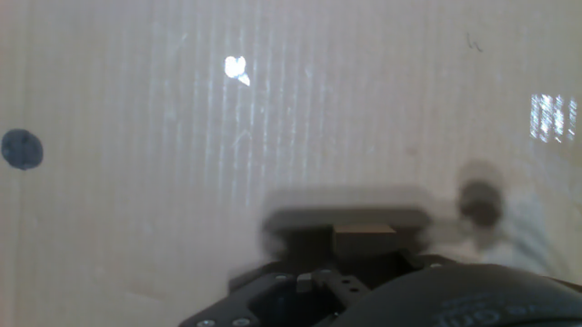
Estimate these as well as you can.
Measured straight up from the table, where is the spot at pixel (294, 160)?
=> 0.000 metres
